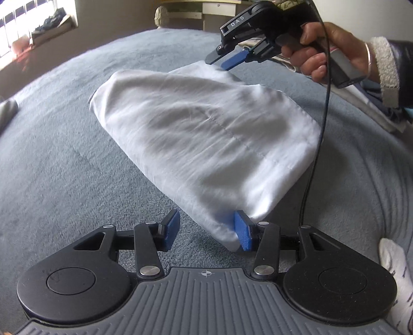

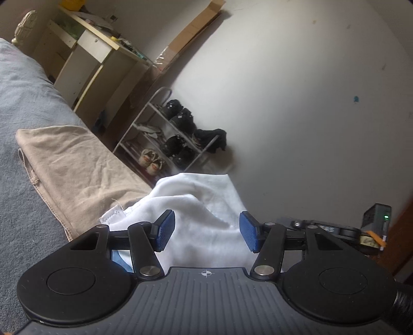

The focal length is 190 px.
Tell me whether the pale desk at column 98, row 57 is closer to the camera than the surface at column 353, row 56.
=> yes
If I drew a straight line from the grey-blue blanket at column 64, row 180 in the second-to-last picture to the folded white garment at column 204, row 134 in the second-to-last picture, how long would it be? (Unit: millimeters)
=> Straight line: 181 millimeters.
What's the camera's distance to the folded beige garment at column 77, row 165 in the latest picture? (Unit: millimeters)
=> 262 millimeters or so.
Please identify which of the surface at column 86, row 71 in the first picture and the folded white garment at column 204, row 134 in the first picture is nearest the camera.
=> It looks like the folded white garment at column 204, row 134 in the first picture is nearer.
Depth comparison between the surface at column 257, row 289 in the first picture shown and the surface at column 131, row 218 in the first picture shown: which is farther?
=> I think the surface at column 131, row 218 in the first picture shown.
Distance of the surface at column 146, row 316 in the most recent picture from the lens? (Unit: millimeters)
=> I'd say 40 millimeters.
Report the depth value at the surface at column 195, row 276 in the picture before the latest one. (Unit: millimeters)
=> The depth is 61 millimeters.
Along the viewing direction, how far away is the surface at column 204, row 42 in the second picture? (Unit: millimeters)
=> Looks like 1122 millimeters.
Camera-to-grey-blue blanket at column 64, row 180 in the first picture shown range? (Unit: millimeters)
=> Looks like 192 millimeters.
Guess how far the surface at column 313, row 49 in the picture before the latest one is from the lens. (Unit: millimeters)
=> Approximately 179 millimeters.
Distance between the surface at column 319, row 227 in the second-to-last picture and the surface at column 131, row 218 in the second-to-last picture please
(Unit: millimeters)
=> I get 189 millimeters.
